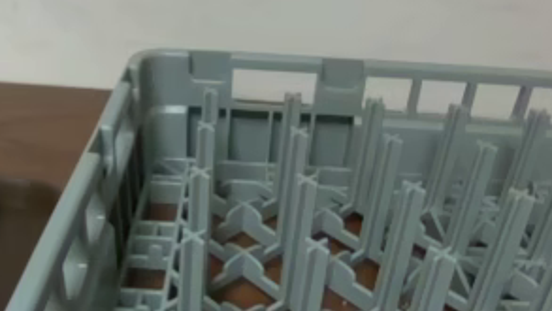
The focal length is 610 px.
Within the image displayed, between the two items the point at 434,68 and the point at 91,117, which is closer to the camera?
the point at 434,68

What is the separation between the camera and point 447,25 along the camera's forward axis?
1.930ft

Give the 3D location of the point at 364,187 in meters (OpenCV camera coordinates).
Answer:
(0.060, 0.023, 0.433)

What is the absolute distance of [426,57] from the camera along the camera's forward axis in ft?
1.977

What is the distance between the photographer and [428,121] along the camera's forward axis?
45.9 cm

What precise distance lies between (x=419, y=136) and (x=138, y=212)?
0.205 metres

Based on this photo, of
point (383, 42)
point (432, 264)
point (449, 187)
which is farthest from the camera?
point (383, 42)

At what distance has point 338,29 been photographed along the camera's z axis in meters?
0.589

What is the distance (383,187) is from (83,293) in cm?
20.8

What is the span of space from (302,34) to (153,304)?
0.342 metres

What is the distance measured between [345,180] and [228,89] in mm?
108

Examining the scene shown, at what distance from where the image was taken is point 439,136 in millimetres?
451

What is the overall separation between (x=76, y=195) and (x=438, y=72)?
0.280m

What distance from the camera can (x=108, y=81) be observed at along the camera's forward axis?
61.2 centimetres

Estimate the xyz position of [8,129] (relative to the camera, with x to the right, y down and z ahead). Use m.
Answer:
(-0.238, -0.024, 0.522)

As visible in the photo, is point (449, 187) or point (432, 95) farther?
point (432, 95)

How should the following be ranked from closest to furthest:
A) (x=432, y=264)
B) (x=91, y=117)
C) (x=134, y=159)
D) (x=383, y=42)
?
(x=432, y=264) < (x=134, y=159) < (x=91, y=117) < (x=383, y=42)

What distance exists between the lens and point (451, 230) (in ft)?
1.306

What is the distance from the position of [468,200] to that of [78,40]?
1.304 ft

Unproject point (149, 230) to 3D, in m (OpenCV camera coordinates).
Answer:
(-0.080, 0.048, 0.380)

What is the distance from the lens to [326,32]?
591 mm

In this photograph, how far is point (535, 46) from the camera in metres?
0.598

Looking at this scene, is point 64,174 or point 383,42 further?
point 383,42
